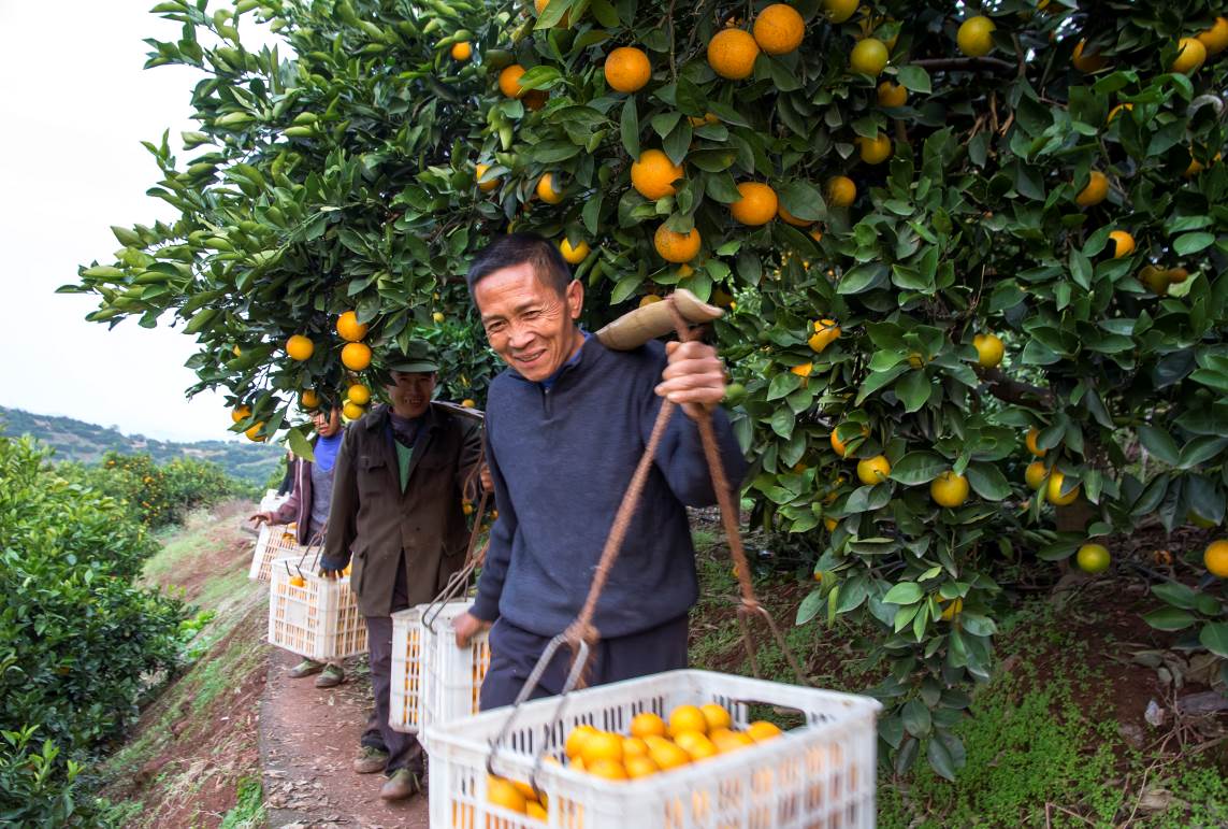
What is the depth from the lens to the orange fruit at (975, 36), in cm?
248.0
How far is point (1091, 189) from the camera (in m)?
2.234
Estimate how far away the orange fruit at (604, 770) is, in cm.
132.0
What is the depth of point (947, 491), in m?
2.103
